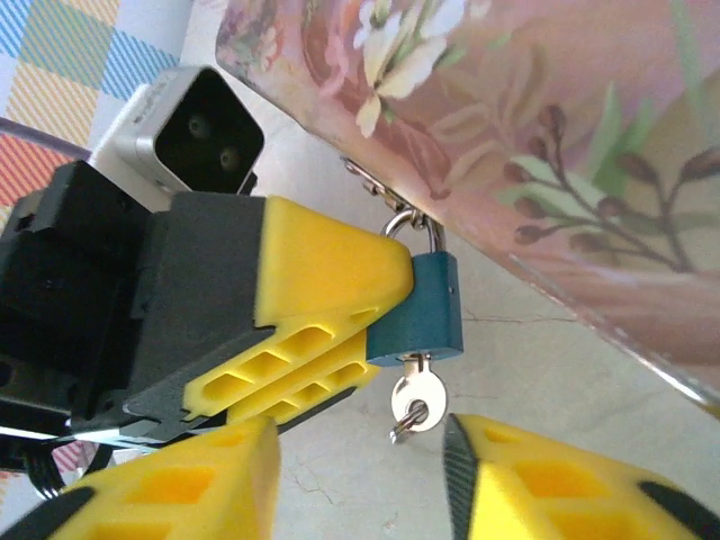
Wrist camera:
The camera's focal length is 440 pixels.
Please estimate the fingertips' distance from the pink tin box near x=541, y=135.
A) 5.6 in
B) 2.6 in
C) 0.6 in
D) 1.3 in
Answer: B)
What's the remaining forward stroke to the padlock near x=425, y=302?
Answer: 1.0 in
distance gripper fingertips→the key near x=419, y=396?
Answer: 0.9 in
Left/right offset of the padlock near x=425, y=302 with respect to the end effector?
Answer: right 0.6 in
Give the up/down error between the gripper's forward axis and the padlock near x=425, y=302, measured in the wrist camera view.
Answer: up 0.7 in
